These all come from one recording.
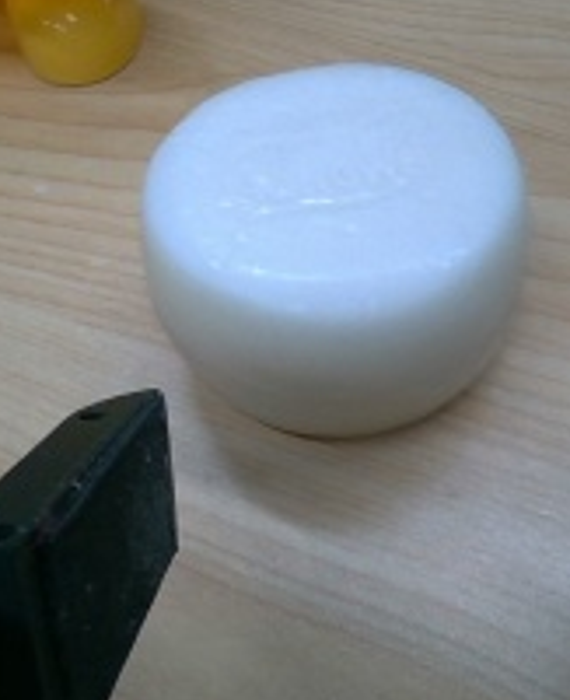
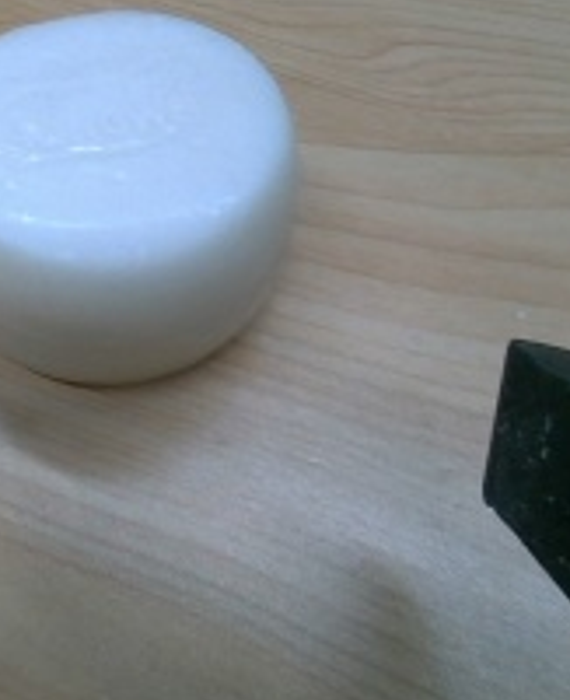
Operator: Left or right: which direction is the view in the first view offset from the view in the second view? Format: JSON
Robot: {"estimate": "left"}
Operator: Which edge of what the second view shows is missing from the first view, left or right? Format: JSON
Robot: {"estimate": "right"}
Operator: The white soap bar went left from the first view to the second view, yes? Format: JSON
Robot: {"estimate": "yes"}
